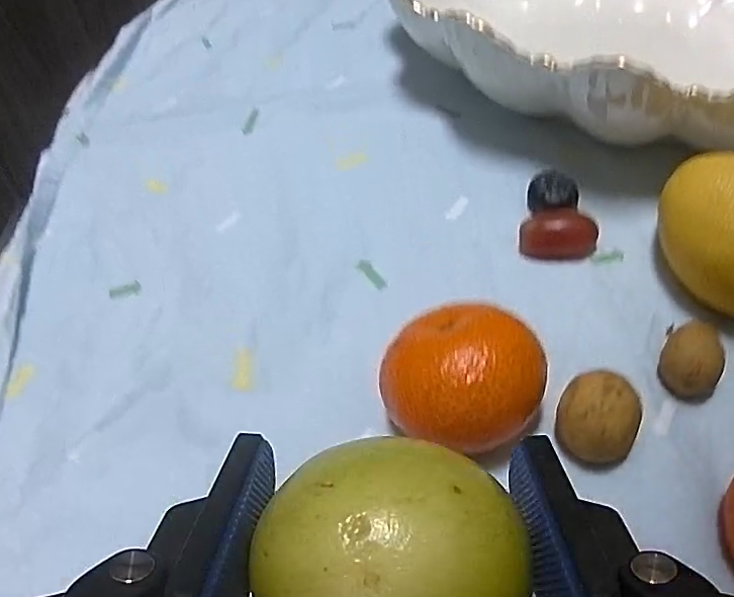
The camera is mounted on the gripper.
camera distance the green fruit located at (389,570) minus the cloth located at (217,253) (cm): -16.8
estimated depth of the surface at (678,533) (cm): 15.3
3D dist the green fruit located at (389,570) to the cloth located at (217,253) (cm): 18.8
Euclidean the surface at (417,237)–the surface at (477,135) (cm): 7.0
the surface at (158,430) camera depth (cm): 19.7
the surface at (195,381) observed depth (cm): 20.8
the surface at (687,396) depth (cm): 18.0
